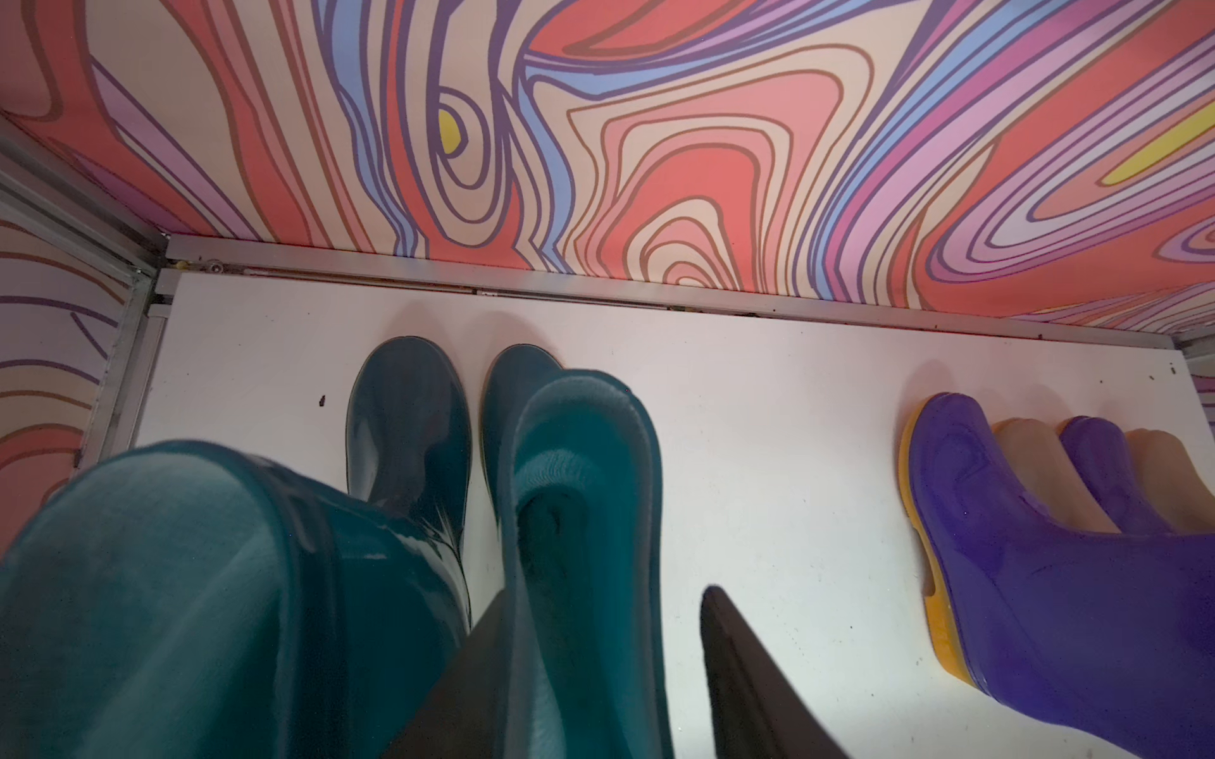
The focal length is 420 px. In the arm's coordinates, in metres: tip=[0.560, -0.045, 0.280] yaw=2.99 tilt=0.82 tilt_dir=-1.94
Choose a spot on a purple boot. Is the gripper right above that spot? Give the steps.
Purple boot: pixel (1069, 620)
Where the gripper would land: (535, 551)
Gap right in the image ≈ 0.367 m
Gap up in the image ≈ -0.045 m
Image right, in the arm's axes = (cos(yaw), sin(yaw)) = (cos(2.99), sin(2.99)) = (-0.989, 0.151)
Image up, in the arm's axes = (-sin(yaw), cos(yaw)) = (-0.151, -0.989)
Move = gap right · image right + gap up · image up = 0.367 · (-0.989, 0.151) + (-0.045) · (-0.151, -0.989) = (-0.356, 0.100) m
New position = tip + move = (0.560, -0.045) + (-0.356, 0.100) = (0.204, 0.055) m
Length of the move = √((-0.356)² + 0.100²) = 0.370 m
Lined up (within 0.02 m)? 0.370 ≥ 0.02, so no
